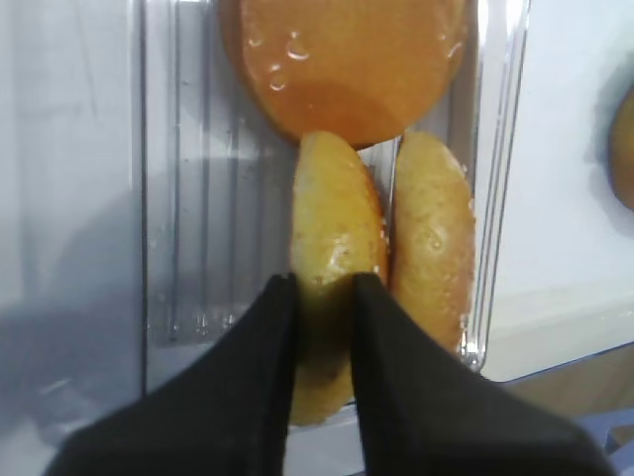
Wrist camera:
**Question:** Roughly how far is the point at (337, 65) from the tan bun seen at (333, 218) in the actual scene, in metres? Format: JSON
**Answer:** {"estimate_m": 0.073}

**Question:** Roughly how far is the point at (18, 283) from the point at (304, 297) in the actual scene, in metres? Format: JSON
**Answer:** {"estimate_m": 0.115}

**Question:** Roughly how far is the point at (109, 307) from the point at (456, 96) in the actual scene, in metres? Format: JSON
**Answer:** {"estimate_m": 0.172}

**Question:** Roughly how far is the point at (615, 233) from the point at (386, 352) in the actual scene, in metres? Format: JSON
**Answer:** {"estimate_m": 0.273}

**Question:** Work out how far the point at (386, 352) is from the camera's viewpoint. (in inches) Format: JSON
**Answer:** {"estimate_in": 3.2}

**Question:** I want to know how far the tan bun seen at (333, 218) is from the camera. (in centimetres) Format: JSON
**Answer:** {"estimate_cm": 12.2}

